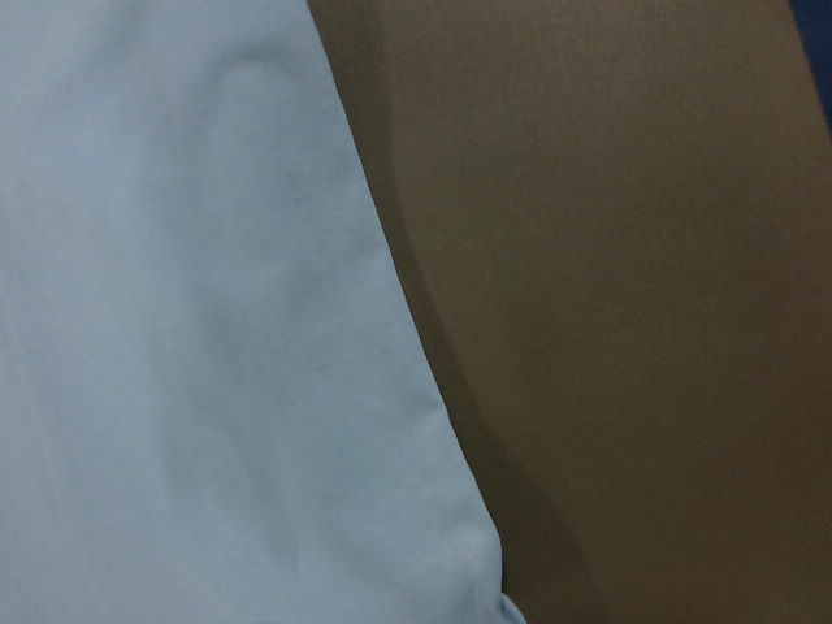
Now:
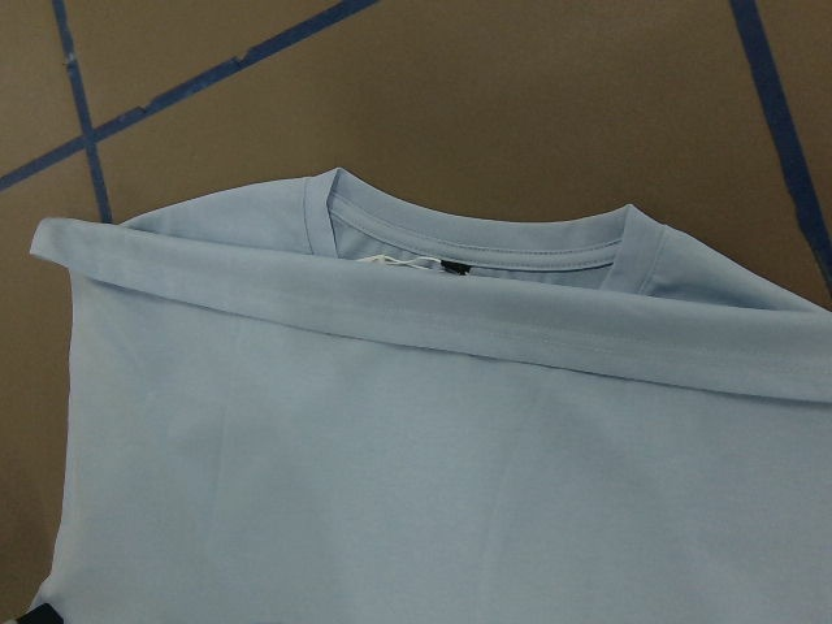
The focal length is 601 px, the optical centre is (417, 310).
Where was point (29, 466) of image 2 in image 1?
out of view
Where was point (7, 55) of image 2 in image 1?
out of view
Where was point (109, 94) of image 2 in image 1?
out of view
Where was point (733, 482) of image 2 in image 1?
out of view
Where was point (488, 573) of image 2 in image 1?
out of view
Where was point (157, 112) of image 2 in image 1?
out of view
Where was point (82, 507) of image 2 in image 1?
out of view
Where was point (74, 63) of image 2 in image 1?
out of view
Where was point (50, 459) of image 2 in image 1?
out of view
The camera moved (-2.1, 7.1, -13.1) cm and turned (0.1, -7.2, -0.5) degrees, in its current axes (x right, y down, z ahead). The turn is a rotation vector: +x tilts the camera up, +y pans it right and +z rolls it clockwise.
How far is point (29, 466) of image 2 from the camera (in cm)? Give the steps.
Same point in image 1: out of view, so can't triangulate
Depth by eye ≈ 42.9 cm
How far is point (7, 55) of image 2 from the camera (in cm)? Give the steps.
Same point in image 1: out of view, so can't triangulate
Depth by eye ≈ 43.9 cm
